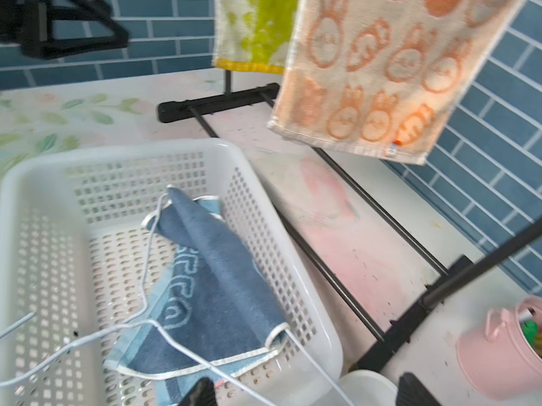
[INFO] gripper proximity winner the white perforated plastic basket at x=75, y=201 vs the blue towel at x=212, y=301: The blue towel
